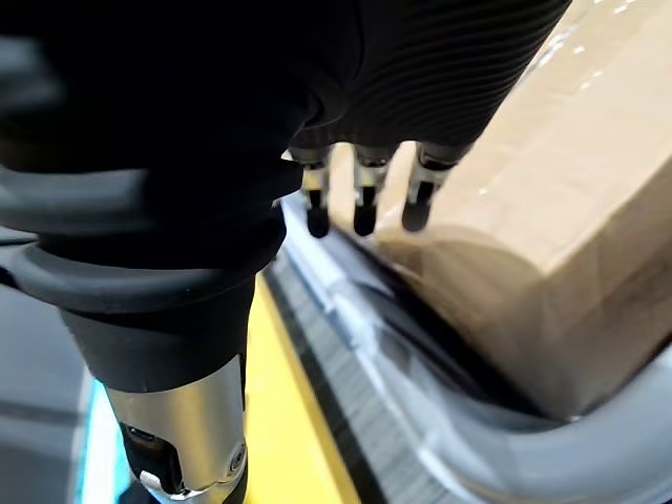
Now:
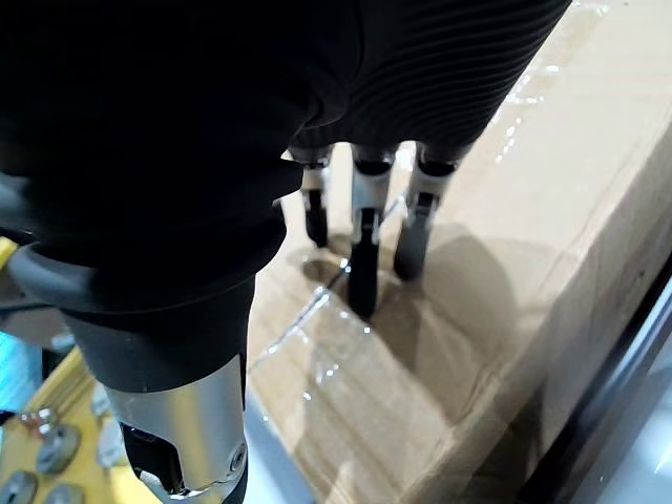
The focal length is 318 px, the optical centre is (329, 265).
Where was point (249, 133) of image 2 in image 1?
on the gripper
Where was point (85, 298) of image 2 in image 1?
on the gripper
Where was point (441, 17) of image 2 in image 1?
on the gripper
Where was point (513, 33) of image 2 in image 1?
on the gripper
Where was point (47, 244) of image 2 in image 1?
on the gripper
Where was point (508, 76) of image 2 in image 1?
on the gripper
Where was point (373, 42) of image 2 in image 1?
on the gripper
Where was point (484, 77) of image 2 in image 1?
on the gripper
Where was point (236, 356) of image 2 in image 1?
on the gripper
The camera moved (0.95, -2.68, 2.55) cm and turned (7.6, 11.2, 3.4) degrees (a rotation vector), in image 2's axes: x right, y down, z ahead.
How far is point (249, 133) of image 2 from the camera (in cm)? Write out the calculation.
Same point in image 1: it moves with the camera, so can't triangulate
Depth by eye ≈ 5.0 cm
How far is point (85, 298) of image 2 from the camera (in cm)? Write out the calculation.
Same point in image 1: it moves with the camera, so can't triangulate
Depth by eye ≈ 5.1 cm
